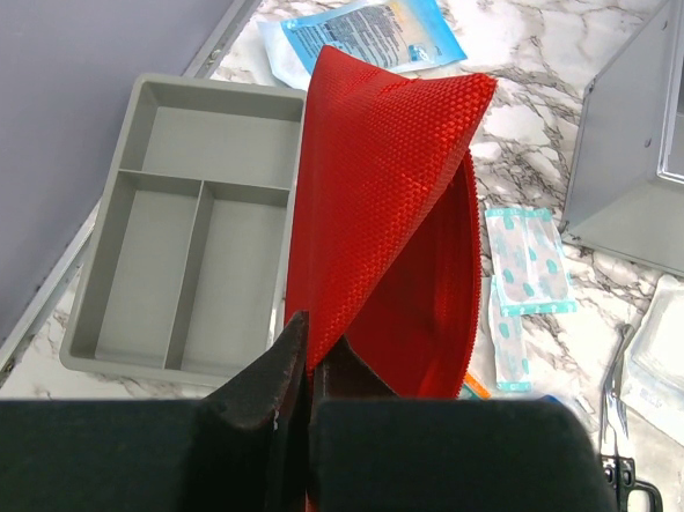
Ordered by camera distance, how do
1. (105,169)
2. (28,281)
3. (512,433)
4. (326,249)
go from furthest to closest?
(105,169) > (28,281) > (326,249) > (512,433)

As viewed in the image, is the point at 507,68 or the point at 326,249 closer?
the point at 326,249

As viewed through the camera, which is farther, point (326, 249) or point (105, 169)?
point (105, 169)

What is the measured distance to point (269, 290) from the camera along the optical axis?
1.155ft

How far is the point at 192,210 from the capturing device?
14.52 inches

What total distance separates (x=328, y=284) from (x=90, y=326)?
28.3 cm

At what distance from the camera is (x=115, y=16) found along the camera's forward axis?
0.34 m

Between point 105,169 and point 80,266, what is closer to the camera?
point 80,266

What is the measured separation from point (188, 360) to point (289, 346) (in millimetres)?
253

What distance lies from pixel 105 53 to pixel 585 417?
45.6 cm

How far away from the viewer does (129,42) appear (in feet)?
1.19

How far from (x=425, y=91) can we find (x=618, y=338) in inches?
13.05

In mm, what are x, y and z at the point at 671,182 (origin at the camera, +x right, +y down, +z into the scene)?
(191, -43, 262)

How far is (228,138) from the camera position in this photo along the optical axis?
1.275 feet

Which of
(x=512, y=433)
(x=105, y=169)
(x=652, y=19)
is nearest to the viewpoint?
(x=512, y=433)

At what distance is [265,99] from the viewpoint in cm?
37.3

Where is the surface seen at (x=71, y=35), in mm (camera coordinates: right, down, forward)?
(-186, -152, 310)

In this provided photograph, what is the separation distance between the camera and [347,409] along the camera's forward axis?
0.03 m

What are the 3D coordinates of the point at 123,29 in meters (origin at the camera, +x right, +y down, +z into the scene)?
(-0.170, -0.176, 0.351)

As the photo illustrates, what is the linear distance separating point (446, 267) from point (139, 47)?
0.35 meters

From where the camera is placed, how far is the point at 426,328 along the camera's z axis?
0.16m

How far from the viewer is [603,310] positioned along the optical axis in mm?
358

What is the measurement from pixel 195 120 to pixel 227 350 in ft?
0.66
